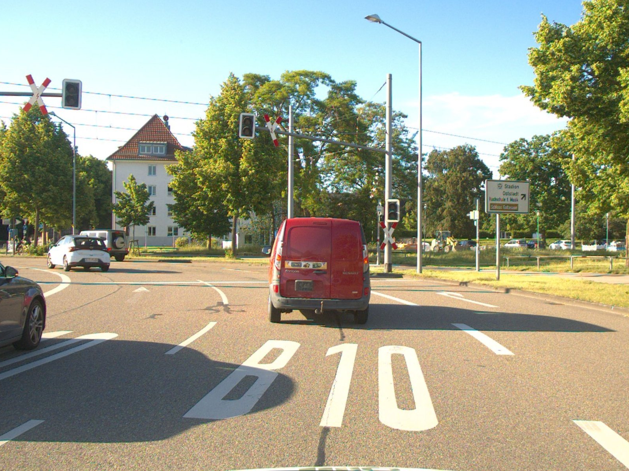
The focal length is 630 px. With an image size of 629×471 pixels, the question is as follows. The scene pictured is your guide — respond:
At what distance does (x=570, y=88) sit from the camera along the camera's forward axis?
15593 mm

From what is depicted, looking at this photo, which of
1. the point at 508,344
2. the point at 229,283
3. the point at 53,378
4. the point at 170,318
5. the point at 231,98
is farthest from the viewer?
the point at 231,98

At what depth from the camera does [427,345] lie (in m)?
9.04

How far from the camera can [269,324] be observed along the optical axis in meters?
10.7

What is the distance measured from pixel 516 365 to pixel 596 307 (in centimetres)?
836

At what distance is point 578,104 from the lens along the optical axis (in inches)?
632

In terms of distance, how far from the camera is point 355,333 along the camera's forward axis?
9.96 metres

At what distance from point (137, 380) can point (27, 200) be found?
49293 millimetres

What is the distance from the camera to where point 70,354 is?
7.72 metres

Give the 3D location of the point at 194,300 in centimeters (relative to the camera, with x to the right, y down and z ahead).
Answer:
(-272, 141, 1441)

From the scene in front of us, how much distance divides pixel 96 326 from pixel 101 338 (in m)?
1.37

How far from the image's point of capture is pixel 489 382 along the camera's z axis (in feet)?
22.0

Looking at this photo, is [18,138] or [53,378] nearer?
[53,378]

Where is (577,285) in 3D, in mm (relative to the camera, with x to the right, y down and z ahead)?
(8556, 1534, 20616)

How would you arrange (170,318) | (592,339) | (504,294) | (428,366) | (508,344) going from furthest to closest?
(504,294)
(170,318)
(592,339)
(508,344)
(428,366)

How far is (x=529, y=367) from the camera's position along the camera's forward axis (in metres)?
7.56

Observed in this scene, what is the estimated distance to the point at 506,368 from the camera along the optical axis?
743 centimetres

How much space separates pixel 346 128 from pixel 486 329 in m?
37.4

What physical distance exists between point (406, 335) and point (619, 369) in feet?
10.3

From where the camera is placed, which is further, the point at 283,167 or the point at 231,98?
the point at 283,167

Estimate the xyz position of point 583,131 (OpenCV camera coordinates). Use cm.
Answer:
(758, -280, 1782)

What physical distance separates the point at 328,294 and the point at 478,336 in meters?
2.42

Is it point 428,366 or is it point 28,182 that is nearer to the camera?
point 428,366
